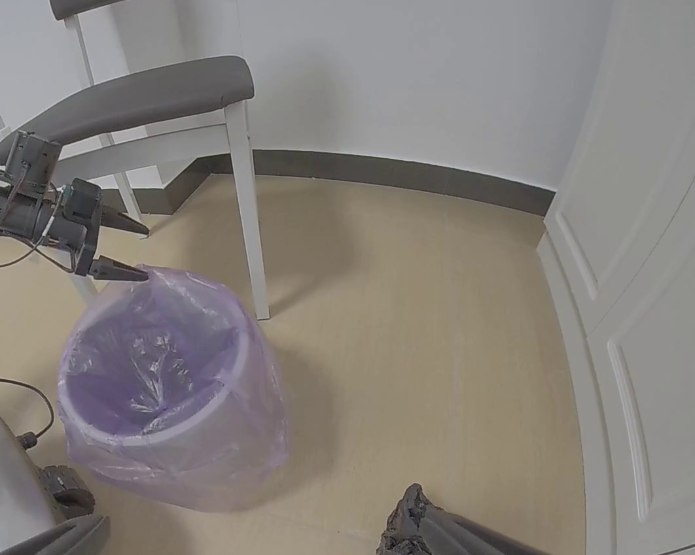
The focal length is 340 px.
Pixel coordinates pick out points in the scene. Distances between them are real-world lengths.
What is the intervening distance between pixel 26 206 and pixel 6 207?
0.02m

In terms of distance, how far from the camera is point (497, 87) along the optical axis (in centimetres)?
89.7

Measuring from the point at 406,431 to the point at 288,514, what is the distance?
23.1cm

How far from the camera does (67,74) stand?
2.215 feet

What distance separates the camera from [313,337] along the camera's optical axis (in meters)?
0.65

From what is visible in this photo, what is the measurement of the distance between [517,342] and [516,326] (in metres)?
0.04

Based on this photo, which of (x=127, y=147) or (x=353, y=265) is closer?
(x=127, y=147)

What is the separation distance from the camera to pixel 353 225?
950mm

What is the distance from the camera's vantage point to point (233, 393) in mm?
292

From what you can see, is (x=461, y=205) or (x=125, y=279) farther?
(x=461, y=205)

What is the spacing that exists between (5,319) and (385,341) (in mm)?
962

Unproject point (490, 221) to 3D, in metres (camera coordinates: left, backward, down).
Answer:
(-0.432, -1.040, -0.175)

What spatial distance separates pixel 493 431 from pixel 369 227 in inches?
23.40

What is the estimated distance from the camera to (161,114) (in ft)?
1.19

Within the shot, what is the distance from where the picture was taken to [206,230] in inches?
35.50

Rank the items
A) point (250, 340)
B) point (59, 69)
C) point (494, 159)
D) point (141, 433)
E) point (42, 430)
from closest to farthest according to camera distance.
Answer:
point (141, 433), point (250, 340), point (42, 430), point (59, 69), point (494, 159)

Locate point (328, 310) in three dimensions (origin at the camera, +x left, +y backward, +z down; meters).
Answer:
(0.039, -0.704, 0.068)

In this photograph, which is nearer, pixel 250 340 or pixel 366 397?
pixel 250 340

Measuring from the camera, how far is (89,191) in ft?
1.01

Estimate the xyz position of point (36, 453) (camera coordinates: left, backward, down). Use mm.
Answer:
(546, -380, 295)

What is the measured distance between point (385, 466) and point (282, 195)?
83.6cm

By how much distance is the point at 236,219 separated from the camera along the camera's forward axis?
3.117 feet

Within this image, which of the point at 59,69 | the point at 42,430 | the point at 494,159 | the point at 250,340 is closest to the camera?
the point at 250,340
